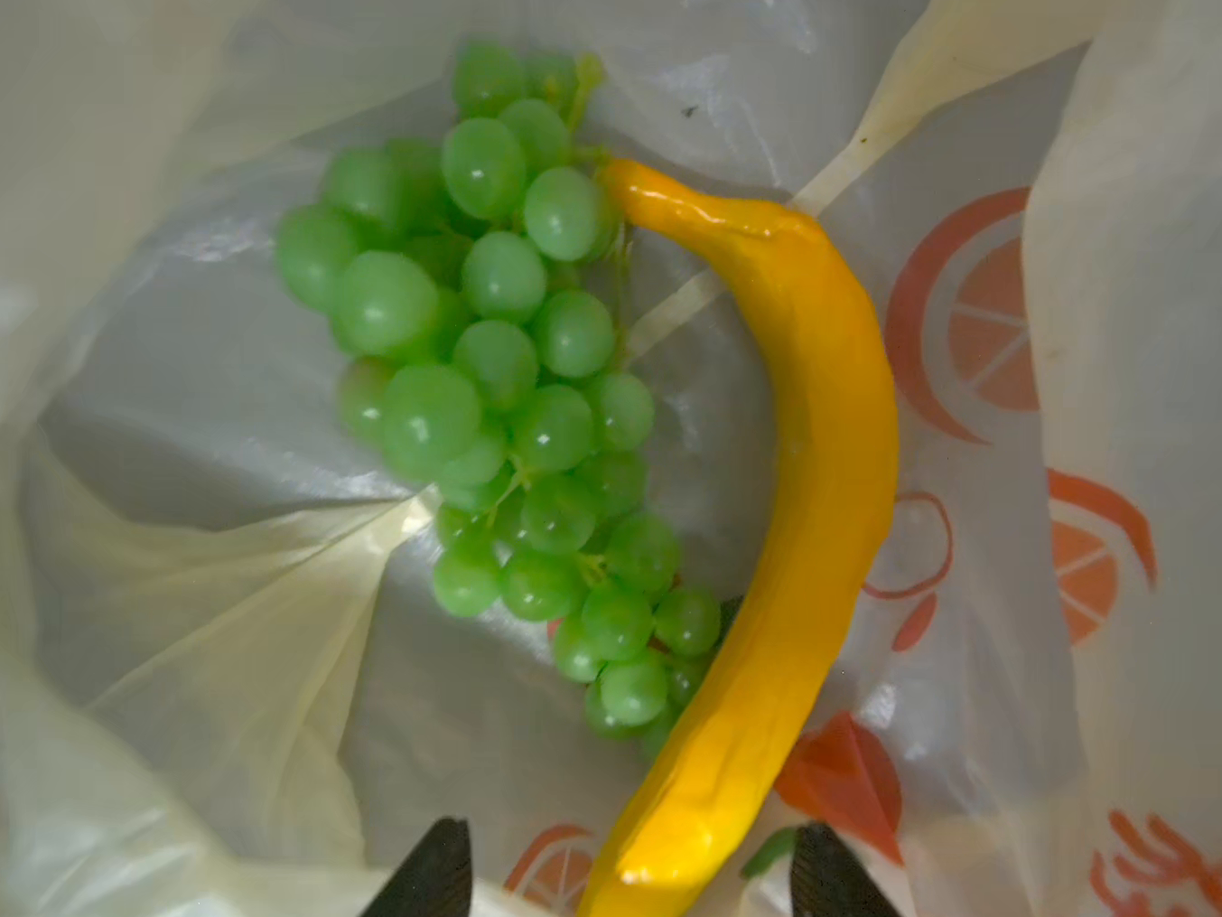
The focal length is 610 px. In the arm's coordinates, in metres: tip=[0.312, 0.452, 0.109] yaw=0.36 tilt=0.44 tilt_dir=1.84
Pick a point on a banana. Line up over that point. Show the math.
Banana: pixel (800, 484)
Where the gripper would land: (618, 697)
Gap right in the image: about 0.048 m
Gap up in the image: about 0.053 m
Image right, in the arm's axes = (cos(yaw), sin(yaw)) = (cos(0.36), sin(0.36)) = (0.936, 0.352)
Image up, in the arm's axes = (-sin(yaw), cos(yaw)) = (-0.352, 0.936)
Move = gap right * image right + gap up * image up = 0.048 * (0.936, 0.352) + 0.053 * (-0.352, 0.936) = (0.026, 0.067) m
Target = tip + move = (0.312, 0.452) + (0.026, 0.067) = (0.338, 0.519) m
Distance to move = sqrt(0.026^2 + 0.067^2) = 0.072 m
Lined up to begin with (within 0.02 m)? 0.072 >= 0.02, so no
